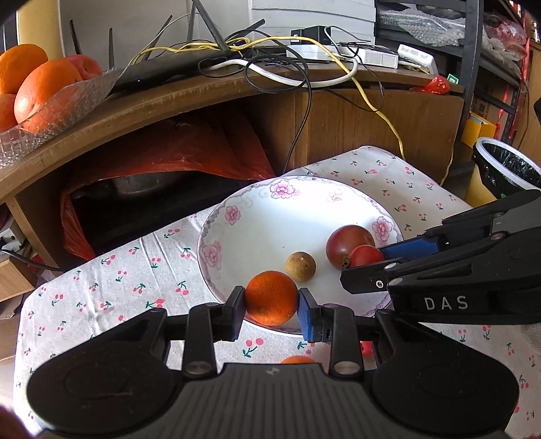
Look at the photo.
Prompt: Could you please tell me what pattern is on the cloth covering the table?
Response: Small floral print

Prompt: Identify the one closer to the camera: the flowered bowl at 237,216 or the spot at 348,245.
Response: spot at 348,245

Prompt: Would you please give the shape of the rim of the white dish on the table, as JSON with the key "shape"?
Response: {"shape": "round"}

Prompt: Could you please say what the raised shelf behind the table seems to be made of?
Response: The shelf seems to be made of wood.

